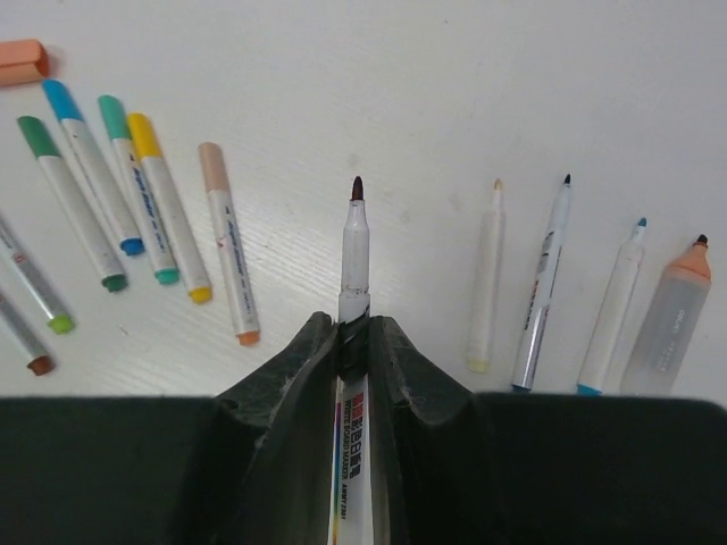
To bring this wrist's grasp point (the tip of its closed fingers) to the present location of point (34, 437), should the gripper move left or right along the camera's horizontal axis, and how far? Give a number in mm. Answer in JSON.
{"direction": "left", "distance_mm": 21}

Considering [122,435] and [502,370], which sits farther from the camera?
[502,370]

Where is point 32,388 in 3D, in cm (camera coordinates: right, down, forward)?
(-19.1, 7.0, 25.6)

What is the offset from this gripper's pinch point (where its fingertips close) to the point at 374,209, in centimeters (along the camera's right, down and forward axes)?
(1.1, -5.4, 11.8)

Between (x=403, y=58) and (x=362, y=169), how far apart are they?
3.05 inches

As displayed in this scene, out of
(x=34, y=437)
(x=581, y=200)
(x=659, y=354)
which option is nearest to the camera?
(x=34, y=437)

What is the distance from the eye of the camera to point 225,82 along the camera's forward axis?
0.28 metres

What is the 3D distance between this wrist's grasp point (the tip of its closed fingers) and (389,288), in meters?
0.11

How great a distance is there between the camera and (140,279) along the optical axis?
0.26 meters

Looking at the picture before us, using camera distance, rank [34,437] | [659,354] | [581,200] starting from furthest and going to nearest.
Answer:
1. [581,200]
2. [659,354]
3. [34,437]

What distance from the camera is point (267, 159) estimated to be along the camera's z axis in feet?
0.89

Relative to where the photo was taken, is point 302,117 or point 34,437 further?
point 302,117

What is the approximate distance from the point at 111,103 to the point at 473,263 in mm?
238

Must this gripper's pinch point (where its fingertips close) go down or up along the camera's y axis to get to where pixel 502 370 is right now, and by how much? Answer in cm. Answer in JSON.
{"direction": "down", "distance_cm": 3.9}

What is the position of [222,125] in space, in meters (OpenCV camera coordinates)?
(-0.086, -0.089, 0.275)

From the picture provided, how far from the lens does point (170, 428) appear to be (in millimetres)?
32

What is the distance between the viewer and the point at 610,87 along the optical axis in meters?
0.28

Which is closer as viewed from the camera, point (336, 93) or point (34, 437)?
point (34, 437)

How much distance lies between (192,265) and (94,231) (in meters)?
0.06

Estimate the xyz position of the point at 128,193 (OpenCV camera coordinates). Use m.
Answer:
(-0.136, -0.044, 0.260)

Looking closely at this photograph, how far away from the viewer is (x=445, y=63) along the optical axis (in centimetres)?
27.8

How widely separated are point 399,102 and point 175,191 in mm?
147

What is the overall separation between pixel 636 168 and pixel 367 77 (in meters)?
0.17

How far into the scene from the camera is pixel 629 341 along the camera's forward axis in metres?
0.25

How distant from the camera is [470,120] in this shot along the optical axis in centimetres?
27.3

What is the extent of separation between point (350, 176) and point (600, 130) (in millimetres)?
156

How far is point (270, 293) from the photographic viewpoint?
26.2 cm
